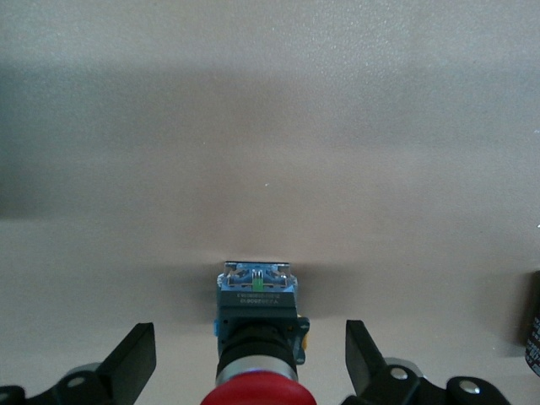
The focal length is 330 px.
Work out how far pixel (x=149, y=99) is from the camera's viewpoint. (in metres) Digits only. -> 0.133
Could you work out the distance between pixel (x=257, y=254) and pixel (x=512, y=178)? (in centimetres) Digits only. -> 12.9
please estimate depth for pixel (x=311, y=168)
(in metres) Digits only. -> 0.148
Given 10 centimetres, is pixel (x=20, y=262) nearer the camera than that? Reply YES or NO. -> NO
